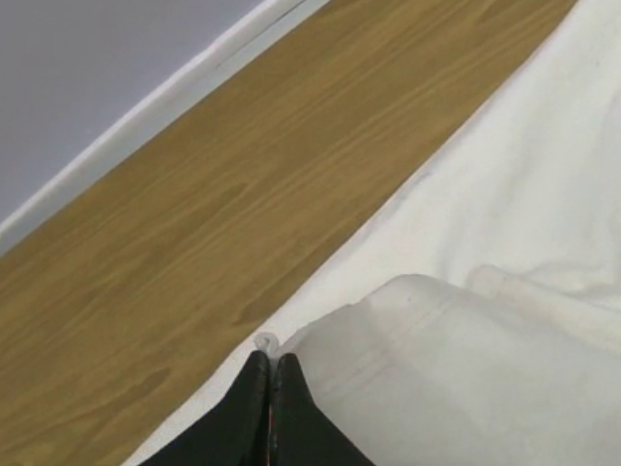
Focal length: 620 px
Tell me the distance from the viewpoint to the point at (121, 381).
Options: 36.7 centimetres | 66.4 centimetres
36.7 centimetres
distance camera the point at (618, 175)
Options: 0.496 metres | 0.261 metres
0.261 metres
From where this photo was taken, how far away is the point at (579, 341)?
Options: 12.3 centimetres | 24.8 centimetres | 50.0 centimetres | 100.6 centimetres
24.8 centimetres
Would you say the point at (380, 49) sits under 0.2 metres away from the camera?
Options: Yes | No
No
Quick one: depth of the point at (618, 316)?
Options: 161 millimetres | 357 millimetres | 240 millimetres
240 millimetres
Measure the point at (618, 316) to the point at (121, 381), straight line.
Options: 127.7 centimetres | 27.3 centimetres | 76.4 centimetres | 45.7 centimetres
27.3 centimetres
